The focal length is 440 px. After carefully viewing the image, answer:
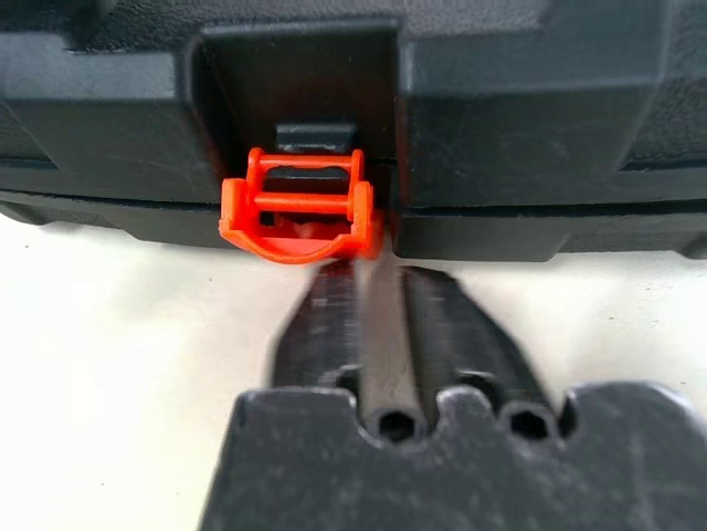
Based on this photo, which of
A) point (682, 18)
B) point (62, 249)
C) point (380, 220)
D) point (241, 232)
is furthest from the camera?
point (62, 249)

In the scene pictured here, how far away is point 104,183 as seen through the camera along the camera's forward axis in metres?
0.09

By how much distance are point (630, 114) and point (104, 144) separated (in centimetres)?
8.7

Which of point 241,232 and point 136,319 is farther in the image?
point 136,319

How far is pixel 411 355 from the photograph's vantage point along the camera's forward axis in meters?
0.08

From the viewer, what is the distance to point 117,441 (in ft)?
0.34

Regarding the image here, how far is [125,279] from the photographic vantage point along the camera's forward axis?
0.405 feet

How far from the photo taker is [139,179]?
8.7cm

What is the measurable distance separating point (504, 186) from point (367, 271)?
1.57 inches

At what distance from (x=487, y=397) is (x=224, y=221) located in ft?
0.17

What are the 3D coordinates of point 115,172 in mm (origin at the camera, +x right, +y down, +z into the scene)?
(-47, -18, 86)

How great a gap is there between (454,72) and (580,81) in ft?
0.06

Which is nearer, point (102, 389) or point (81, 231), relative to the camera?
point (102, 389)

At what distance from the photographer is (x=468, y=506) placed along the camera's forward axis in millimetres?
42

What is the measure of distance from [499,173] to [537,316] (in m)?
0.05

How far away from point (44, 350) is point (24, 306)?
1.7cm

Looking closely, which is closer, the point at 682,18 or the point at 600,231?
the point at 682,18

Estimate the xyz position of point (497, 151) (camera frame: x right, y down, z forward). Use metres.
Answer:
(0.023, -0.017, 0.069)

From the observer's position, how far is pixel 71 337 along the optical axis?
0.12m

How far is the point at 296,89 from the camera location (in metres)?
0.07

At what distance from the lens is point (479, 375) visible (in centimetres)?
6.5

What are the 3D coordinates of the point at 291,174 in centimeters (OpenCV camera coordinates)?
(-1.1, -1.6, 8.0)

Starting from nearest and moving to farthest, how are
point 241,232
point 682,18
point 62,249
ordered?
1. point 682,18
2. point 241,232
3. point 62,249
